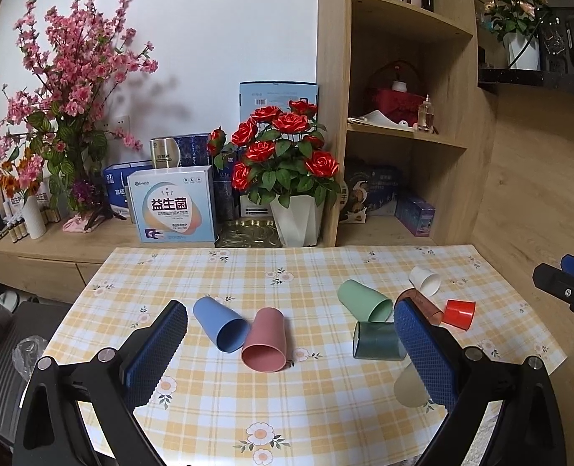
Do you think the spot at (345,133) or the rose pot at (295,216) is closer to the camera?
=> The spot at (345,133).
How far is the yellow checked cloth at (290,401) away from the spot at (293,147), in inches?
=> Roughly 20.0 in.
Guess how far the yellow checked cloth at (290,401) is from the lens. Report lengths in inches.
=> Roughly 13.2 in.
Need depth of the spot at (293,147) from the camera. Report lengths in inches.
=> Roughly 22.2 in.
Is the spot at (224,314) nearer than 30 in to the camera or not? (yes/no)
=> Yes.
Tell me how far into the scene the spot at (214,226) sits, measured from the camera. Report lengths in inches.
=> Roughly 31.5 in.
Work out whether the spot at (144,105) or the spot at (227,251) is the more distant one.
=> The spot at (144,105).
